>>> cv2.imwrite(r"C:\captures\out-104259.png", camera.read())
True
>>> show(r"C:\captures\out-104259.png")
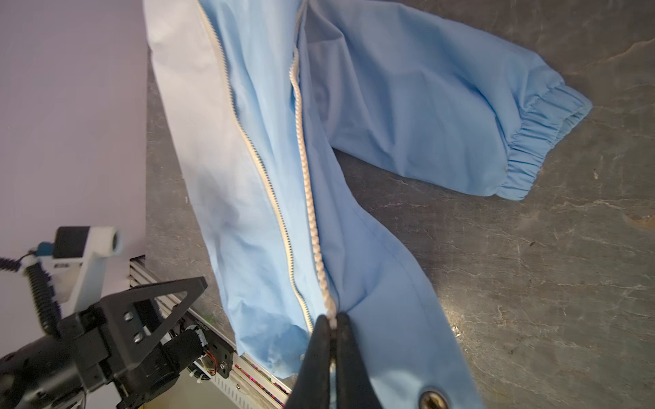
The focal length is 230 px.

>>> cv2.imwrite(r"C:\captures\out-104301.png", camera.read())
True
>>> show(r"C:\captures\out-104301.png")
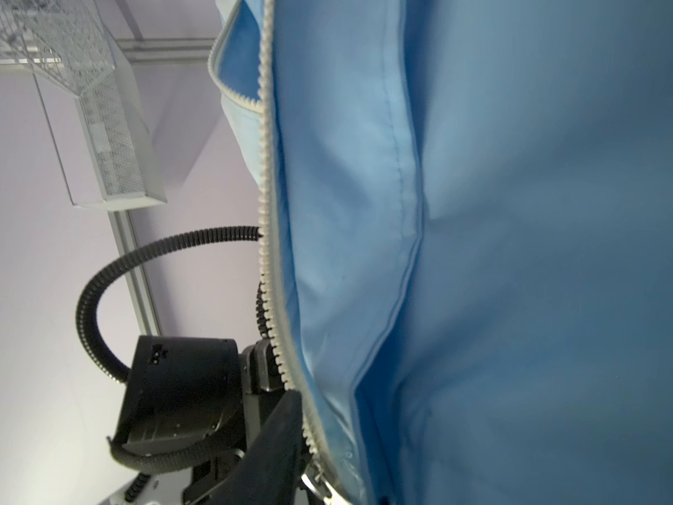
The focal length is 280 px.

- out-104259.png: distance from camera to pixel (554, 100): 202 mm.
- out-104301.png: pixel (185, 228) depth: 642 mm.
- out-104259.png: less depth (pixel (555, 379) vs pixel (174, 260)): Pixel (555, 379).
